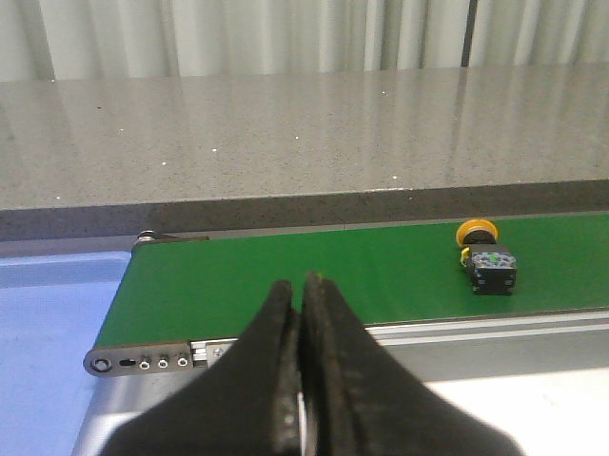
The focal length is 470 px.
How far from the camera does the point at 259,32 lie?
1059mm

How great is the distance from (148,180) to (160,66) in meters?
0.60

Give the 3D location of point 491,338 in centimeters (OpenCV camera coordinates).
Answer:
(15.7, 11.1, 39.7)

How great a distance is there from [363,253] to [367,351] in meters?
0.39

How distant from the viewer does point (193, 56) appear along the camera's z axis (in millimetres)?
1059

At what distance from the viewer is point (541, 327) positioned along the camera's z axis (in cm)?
39.1

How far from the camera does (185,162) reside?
2.044 ft

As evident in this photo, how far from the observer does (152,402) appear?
15.98 inches

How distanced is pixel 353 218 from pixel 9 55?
92.9cm

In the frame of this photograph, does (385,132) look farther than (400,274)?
Yes

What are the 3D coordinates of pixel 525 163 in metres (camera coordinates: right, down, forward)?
(0.278, -0.055, 0.594)

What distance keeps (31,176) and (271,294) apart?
589 mm

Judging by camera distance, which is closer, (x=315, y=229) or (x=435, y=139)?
(x=315, y=229)

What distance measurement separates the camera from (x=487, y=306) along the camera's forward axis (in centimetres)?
39.4

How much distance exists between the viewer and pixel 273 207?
538 millimetres

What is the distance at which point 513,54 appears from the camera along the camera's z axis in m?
1.14

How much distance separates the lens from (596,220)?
508mm

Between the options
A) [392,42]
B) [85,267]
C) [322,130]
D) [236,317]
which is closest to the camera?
[236,317]

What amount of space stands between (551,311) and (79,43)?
1.05 meters

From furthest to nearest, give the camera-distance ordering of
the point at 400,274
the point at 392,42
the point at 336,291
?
the point at 392,42 → the point at 400,274 → the point at 336,291

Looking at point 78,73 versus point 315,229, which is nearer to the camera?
point 315,229

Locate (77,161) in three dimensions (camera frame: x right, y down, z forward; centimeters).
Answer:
(-30.9, -6.2, 63.7)

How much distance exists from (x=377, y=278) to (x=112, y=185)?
0.34 metres
